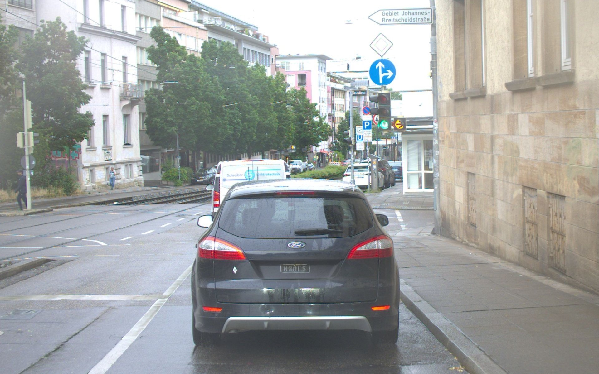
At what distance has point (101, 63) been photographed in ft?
238

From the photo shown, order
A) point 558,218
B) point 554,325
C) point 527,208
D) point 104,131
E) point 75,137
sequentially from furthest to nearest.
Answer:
point 104,131, point 75,137, point 527,208, point 558,218, point 554,325

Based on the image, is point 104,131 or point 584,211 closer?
point 584,211

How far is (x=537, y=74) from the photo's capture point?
49.3 feet

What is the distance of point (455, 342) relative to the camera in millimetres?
9226

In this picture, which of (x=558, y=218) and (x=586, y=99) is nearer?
(x=586, y=99)

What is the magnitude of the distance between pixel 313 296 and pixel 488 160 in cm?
1013

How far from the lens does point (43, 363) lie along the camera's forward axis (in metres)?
8.84

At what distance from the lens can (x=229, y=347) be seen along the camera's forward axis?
840 cm

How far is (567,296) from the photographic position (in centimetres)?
1141

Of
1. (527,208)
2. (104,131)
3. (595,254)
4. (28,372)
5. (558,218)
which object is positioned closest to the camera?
(28,372)

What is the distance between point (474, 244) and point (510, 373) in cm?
1210

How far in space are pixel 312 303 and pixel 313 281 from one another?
17cm

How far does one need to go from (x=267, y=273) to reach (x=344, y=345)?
0.84m

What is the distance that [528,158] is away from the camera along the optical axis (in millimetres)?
14831

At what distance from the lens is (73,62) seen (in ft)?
201

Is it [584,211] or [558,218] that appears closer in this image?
[584,211]

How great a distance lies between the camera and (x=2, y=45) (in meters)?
50.8

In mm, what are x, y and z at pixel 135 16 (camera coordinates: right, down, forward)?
(-12050, -12316, 79705)

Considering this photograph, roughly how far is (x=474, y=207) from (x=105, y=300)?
28.1 feet

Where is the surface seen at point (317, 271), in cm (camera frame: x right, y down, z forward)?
(16, 69, 839)

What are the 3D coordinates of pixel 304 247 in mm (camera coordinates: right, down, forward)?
(59, 505, 8370)

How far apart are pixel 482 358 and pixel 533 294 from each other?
12.9ft
